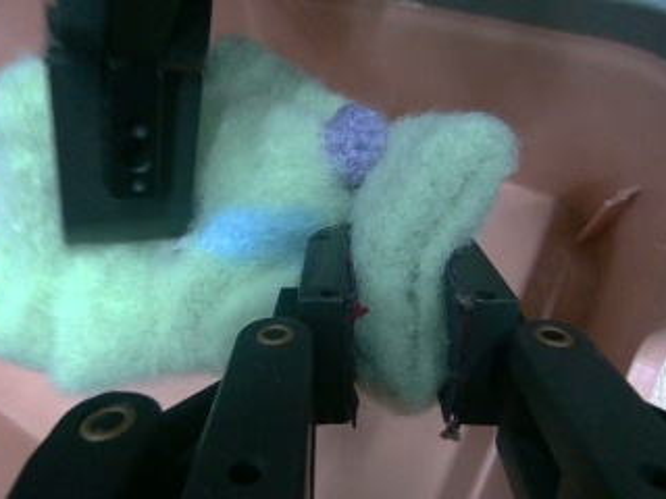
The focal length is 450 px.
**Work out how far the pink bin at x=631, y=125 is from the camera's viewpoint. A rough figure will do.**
11 centimeters

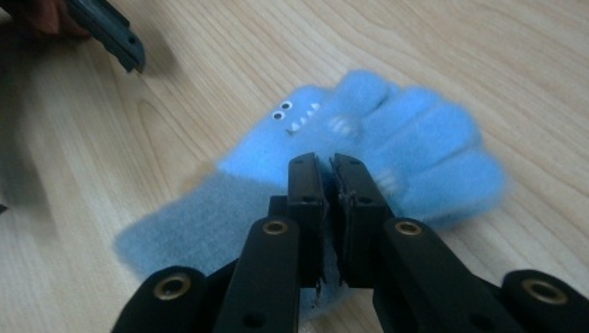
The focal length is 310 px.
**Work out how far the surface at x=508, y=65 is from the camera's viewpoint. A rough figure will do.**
15 centimeters

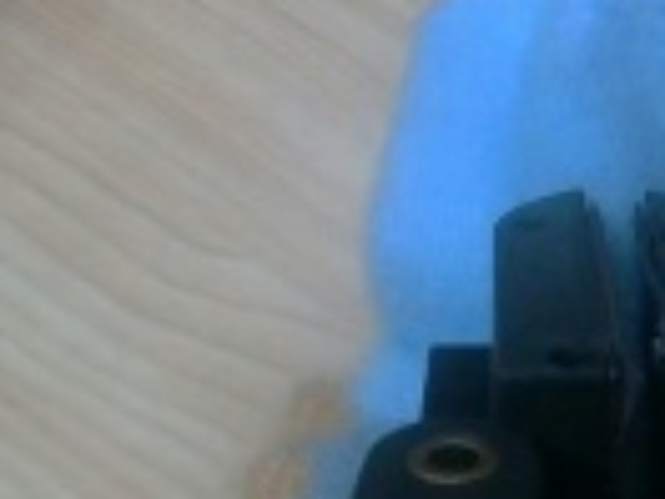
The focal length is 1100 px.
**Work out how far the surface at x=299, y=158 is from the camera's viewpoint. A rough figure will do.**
25 centimeters

